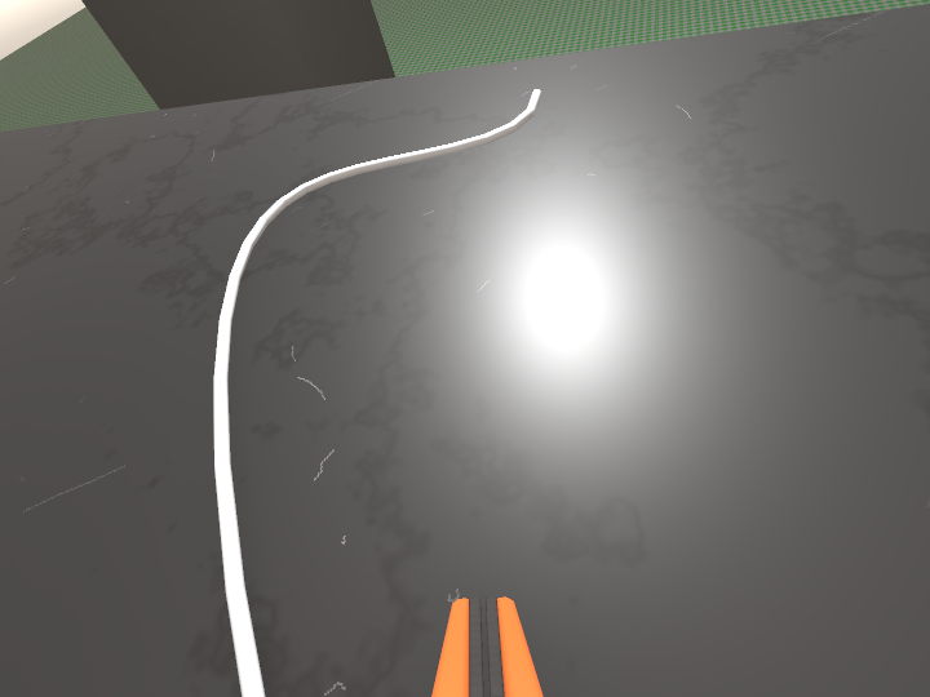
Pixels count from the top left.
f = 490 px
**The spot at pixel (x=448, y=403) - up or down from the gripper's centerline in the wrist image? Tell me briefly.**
Up.

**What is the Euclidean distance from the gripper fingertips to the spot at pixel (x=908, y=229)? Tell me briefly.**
It's 6 inches.

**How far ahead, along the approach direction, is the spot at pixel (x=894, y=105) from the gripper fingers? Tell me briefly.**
4 inches ahead.

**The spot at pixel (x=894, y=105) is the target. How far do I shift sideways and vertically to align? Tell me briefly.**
Move 5 inches right and 4 inches up.

